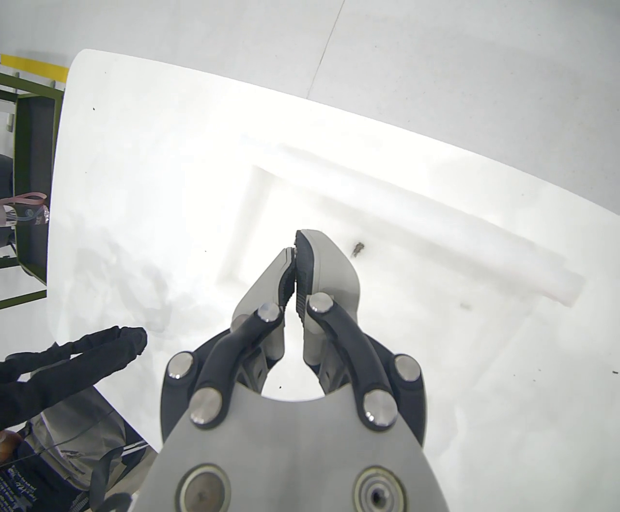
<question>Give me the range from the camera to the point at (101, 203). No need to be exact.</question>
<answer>34cm</answer>
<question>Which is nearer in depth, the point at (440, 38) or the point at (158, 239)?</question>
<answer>The point at (158, 239)</answer>
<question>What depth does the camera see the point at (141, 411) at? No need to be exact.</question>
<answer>38cm</answer>
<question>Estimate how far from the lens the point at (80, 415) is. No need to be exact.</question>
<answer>57cm</answer>
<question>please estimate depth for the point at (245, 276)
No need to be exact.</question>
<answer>25cm</answer>
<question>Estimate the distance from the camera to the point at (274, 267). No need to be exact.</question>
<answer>11cm</answer>
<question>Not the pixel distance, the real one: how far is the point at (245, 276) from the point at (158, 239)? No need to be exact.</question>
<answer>15cm</answer>
